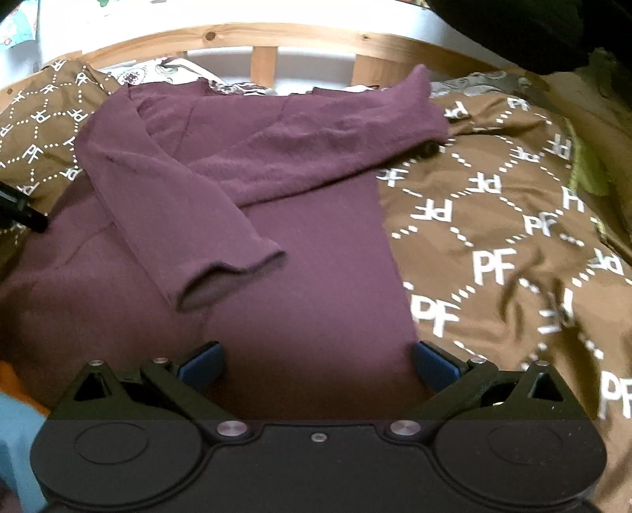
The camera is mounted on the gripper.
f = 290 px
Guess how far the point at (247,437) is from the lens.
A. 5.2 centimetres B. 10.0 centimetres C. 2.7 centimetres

A. 5.2 centimetres

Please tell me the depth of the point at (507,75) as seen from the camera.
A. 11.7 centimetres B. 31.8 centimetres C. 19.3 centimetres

B. 31.8 centimetres

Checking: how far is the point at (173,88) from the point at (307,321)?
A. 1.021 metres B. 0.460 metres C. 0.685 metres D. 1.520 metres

B. 0.460 metres

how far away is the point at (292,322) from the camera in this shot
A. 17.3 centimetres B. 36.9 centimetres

A. 17.3 centimetres

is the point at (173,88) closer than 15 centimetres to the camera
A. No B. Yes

A. No

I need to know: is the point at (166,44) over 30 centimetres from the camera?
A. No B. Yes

B. Yes

